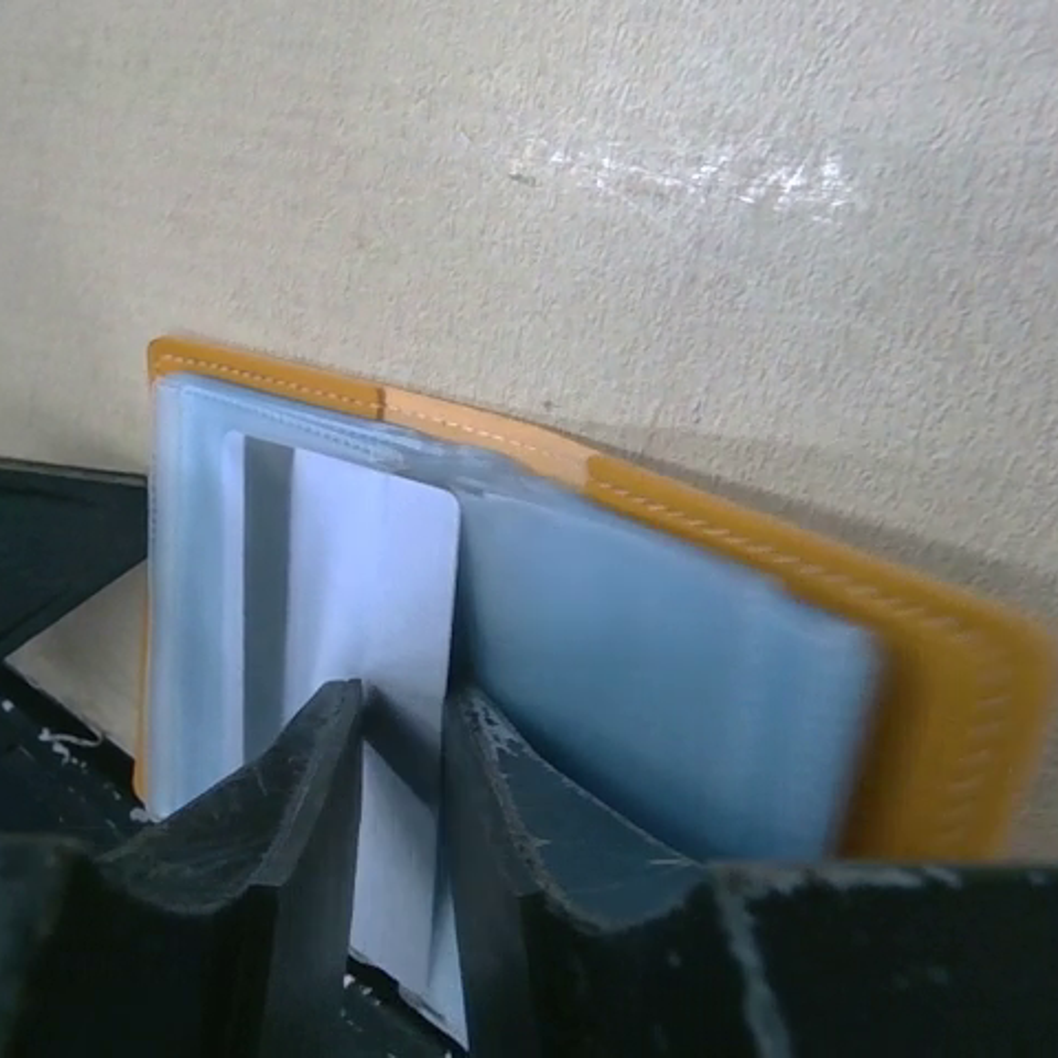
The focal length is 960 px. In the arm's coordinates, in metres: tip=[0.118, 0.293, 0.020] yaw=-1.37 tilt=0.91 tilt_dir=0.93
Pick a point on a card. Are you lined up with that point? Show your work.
Card: at (375, 574)
Spot straight below the gripper: (399, 711)
Offset right in the picture ≈ -0.004 m
Offset up in the picture ≈ 0.022 m
Picture right, in the arm's axes = (cos(yaw), sin(yaw)) = (cos(-1.37), sin(-1.37)) = (0.199, -0.980)
Picture up, in the arm's axes = (-sin(yaw), cos(yaw)) = (0.980, 0.199)
Move = offset right · picture right + offset up · picture up = -0.004 · (0.199, -0.980) + 0.022 · (0.980, 0.199) = (0.021, 0.008) m
New position = tip + move = (0.118, 0.293) + (0.021, 0.008) = (0.139, 0.301) m
Length of the move = √(0.021² + 0.008²) = 0.022 m
Lined up (within 0.02 m)? 0.022 ≥ 0.02, so no
